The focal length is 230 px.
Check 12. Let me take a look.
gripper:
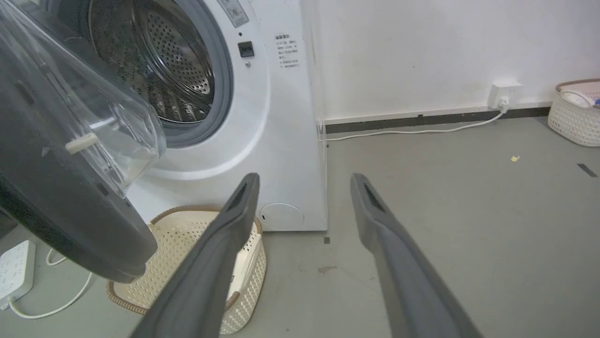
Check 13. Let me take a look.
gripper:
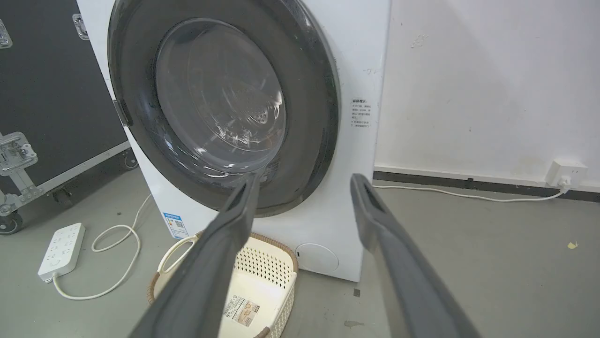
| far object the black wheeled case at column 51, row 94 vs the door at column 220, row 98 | The black wheeled case |
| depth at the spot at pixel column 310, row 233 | 55.4 centimetres |
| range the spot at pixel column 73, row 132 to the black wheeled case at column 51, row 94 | 16.8 centimetres |
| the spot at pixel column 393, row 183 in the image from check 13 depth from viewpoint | 101.0 centimetres |
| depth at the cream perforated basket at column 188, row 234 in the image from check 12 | 62.6 centimetres |
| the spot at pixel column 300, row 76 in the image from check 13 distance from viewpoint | 34.9 centimetres |
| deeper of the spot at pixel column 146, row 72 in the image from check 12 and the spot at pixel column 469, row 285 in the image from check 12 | The spot at pixel column 146, row 72 in the image from check 12 |
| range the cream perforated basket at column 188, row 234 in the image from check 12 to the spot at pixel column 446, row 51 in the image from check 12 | 104.1 centimetres |
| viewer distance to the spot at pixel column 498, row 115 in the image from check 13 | 77.9 centimetres |
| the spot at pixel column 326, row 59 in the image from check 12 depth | 85.7 centimetres |
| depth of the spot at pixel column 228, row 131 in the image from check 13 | 52.6 centimetres |
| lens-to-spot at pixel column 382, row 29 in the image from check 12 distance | 77.7 centimetres |
